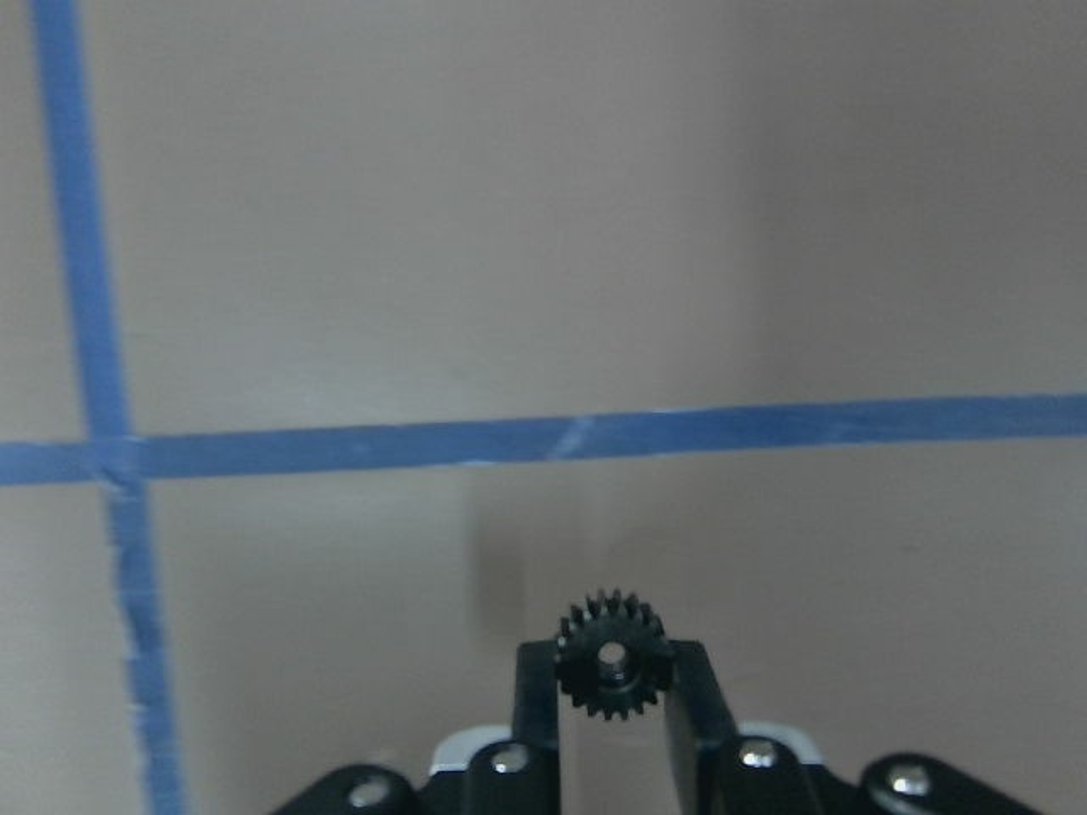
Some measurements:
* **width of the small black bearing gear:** 2 centimeters
